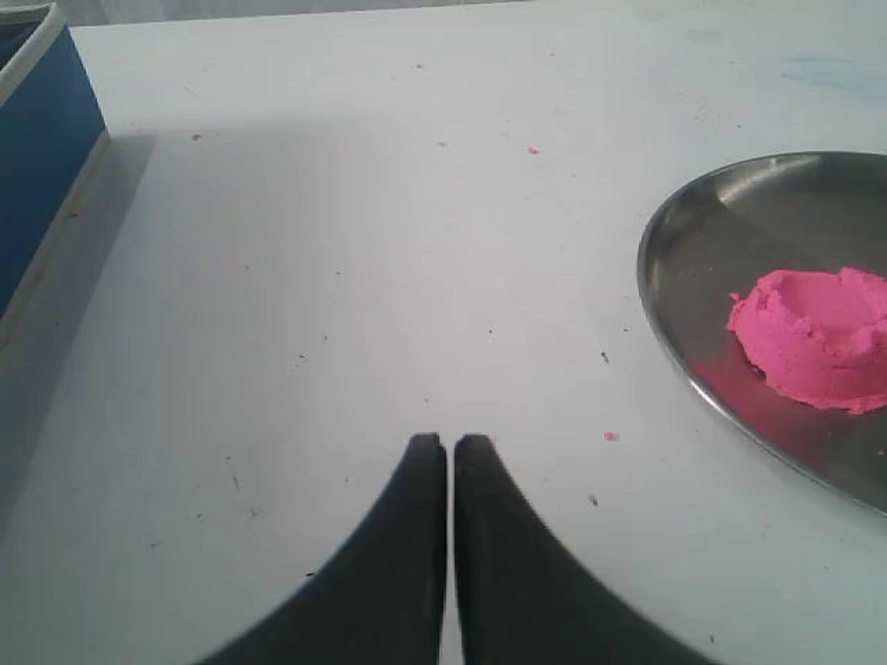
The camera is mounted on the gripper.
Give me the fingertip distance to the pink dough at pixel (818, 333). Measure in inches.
around 8.8 inches
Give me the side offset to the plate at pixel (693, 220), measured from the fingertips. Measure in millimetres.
139 millimetres to the right
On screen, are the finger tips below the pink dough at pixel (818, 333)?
yes
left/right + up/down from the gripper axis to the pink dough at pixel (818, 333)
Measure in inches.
6.0 inches to the right, 1.5 inches down
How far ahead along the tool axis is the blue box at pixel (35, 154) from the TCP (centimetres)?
around 29.2 centimetres
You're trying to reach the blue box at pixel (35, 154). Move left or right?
left
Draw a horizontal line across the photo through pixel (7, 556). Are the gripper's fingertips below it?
no
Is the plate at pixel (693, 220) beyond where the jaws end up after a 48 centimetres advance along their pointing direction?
no
